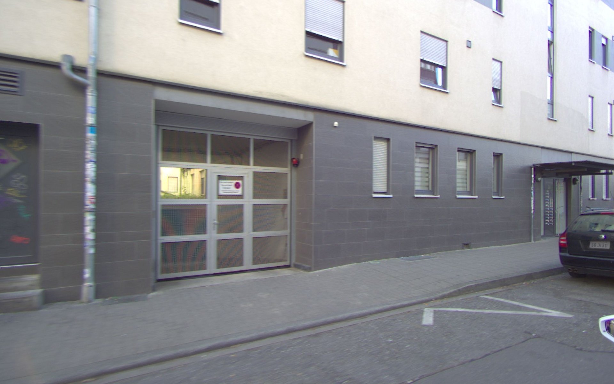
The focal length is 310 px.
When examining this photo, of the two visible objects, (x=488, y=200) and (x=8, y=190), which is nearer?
(x=8, y=190)

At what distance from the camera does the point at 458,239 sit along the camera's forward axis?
361 inches

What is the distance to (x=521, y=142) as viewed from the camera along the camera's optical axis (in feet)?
35.8

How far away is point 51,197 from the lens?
4555 millimetres

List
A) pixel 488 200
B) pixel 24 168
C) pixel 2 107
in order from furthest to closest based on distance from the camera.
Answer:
pixel 488 200
pixel 24 168
pixel 2 107

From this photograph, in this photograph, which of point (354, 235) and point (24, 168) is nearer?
point (24, 168)

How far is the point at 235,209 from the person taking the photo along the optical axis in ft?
38.0

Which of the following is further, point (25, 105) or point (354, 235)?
point (354, 235)

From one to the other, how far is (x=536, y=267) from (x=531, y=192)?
5432mm

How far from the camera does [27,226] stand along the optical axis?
4636 millimetres

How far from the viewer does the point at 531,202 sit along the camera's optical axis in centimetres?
1120

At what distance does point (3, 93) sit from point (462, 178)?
10.4m

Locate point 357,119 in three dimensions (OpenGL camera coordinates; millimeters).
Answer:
(1119, 1688, -7358)

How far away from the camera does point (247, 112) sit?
6.39 m

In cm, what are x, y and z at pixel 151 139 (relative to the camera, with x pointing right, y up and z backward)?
(-296, 99, -591)

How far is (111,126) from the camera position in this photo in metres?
4.91

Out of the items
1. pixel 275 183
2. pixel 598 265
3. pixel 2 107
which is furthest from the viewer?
pixel 275 183

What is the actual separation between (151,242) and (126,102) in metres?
2.45

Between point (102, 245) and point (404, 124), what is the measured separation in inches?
273

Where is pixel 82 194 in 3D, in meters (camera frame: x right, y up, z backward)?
(-3.34, 0.00, -4.64)

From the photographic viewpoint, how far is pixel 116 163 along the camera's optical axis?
492cm

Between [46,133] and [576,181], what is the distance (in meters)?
17.0

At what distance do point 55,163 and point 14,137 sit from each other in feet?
2.30
